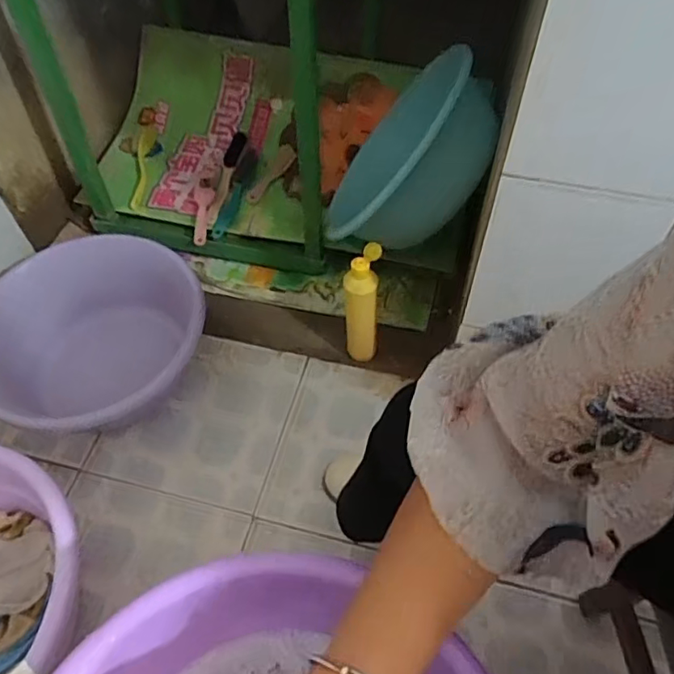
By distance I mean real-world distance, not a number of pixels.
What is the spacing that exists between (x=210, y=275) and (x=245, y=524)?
19.23 inches

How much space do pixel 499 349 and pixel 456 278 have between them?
694mm

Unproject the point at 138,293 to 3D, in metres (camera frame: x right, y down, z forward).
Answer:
(-0.339, -0.074, 1.004)

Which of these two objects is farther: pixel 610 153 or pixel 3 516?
pixel 3 516

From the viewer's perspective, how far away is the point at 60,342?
99.3 cm

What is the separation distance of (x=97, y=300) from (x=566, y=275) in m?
0.742

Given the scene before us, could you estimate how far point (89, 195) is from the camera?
117.0 cm

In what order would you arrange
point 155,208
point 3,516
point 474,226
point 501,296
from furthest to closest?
point 155,208 → point 474,226 → point 3,516 → point 501,296

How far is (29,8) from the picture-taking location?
94.7cm

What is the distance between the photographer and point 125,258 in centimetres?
98.5

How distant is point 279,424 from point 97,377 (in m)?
0.328

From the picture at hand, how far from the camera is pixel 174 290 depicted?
1.009m

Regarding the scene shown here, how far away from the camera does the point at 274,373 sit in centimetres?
102.4

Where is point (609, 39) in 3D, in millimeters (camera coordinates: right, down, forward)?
(235, -256, 505)

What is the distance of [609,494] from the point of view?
0.318 meters

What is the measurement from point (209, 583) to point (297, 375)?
55.2 centimetres

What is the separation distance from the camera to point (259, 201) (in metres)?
1.184

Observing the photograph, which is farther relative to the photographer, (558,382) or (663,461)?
(558,382)

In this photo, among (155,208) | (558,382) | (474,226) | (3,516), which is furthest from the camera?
(155,208)

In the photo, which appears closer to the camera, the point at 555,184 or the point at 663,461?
the point at 663,461

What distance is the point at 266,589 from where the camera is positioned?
494 millimetres

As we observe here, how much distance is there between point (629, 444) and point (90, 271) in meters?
0.899

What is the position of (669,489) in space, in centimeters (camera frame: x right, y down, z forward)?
(16.9, 7.7, 29.8)
